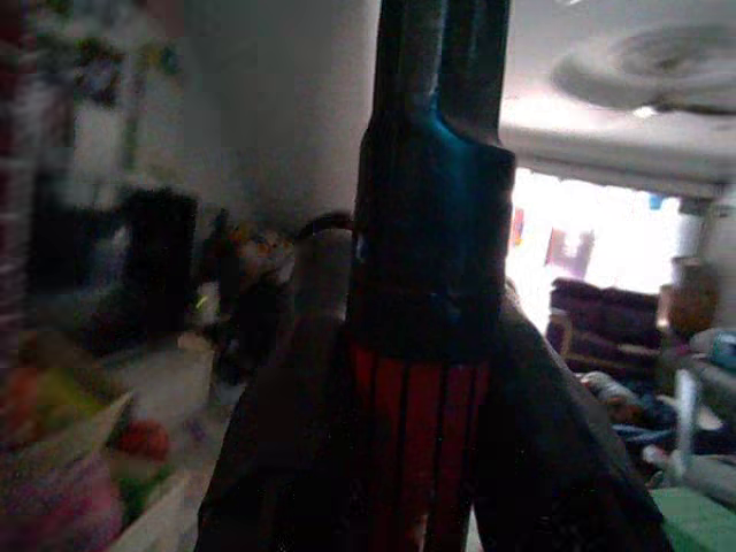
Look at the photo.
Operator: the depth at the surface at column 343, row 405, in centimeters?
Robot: 6.1 centimeters
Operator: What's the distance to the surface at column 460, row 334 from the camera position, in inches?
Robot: 2.4 inches
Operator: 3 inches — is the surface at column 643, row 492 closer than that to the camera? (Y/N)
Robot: Y
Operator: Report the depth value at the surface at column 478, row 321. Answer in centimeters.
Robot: 6.1 centimeters
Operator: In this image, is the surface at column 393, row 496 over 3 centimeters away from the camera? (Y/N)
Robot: Y
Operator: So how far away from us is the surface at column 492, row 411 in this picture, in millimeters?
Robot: 64 millimeters
